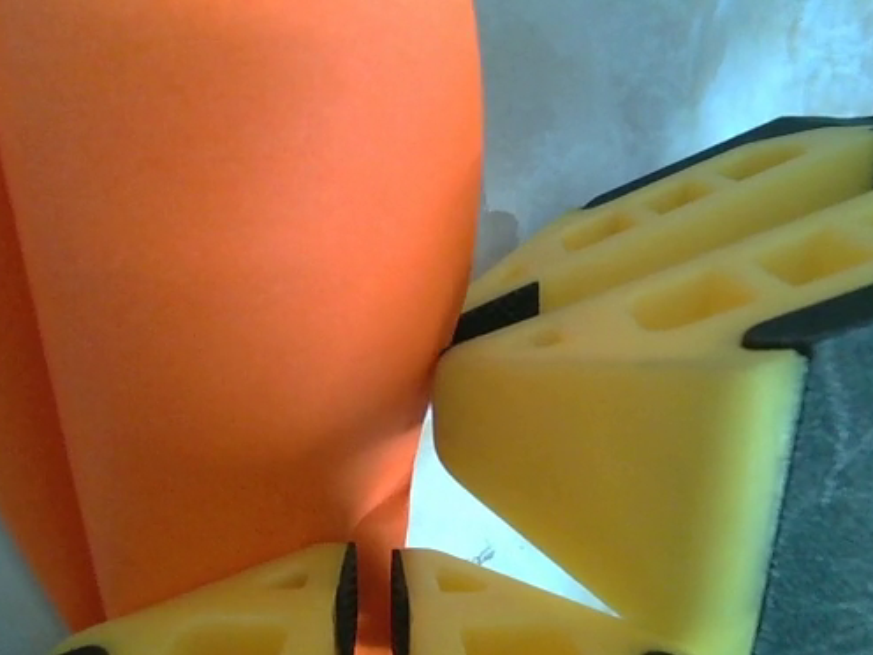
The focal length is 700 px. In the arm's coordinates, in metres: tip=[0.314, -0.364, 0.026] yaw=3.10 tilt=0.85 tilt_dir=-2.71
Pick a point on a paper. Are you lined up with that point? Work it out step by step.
Paper: pixel (224, 213)
Spot straight below the gripper: (376, 579)
Offset right in the image ≈ -0.027 m
Offset up in the image ≈ 0.048 m
Image right, in the arm's axes = (cos(yaw), sin(yaw)) = (cos(3.10), sin(3.10)) = (-0.999, 0.042)
Image up, in the arm's axes = (-sin(yaw), cos(yaw)) = (-0.042, -0.999)
Move = offset right * image right + offset up * image up = -0.027 * (-0.999, 0.042) + 0.048 * (-0.042, -0.999) = (0.025, -0.049) m
Goal = tip + move = (0.314, -0.364) + (0.025, -0.049) = (0.339, -0.413) m
Length of the move = sqrt(0.025^2 + (-0.049)^2) = 0.055 m
Lined up (within 0.02 m)? 0.055 >= 0.02, so no
